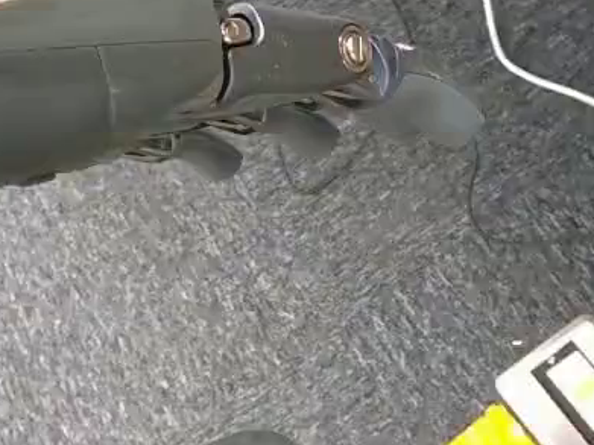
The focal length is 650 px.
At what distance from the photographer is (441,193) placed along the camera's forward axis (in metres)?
0.69

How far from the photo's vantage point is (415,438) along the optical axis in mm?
621

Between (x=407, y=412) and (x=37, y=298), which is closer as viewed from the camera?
(x=407, y=412)

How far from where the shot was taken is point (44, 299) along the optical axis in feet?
2.64

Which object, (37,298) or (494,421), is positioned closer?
(494,421)

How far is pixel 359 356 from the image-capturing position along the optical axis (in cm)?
66.3

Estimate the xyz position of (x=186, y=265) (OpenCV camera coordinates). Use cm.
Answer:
(-12.8, 5.0, 75.8)

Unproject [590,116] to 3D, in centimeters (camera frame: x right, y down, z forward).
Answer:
(30.2, -10.9, 67.0)

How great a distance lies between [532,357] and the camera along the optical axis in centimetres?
60.9

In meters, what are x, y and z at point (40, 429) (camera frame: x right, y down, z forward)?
(-0.302, 0.244, 0.755)

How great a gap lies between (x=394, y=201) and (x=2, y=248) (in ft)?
1.66

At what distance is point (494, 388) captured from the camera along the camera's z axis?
61.3 cm

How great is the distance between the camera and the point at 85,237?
809 millimetres

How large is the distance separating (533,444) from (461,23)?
46.1cm

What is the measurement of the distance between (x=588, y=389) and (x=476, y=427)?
11.0 cm

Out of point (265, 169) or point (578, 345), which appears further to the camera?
point (265, 169)

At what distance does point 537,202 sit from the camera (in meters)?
0.66

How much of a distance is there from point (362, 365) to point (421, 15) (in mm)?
404

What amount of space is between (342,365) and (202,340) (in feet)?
0.54

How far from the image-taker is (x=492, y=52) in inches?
28.50

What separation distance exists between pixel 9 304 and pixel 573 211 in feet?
2.19
